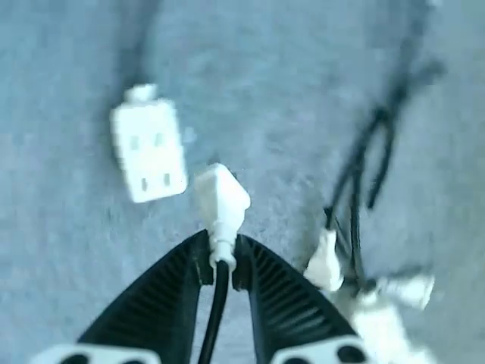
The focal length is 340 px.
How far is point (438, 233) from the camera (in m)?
0.243
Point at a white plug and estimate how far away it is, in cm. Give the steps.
Position in the image: (147, 142)
Edges: (136, 85), (158, 198)
Size in the image = sqrt((158 - 136)^2 + (198 - 85)^2) = 115 px
Actual size ≈ 5.9 cm
Depth = focal length * actual size / size in the image = 340 * 5.9 / 115 = 17.4 cm
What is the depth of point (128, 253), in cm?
20.9
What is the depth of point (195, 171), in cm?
20.1
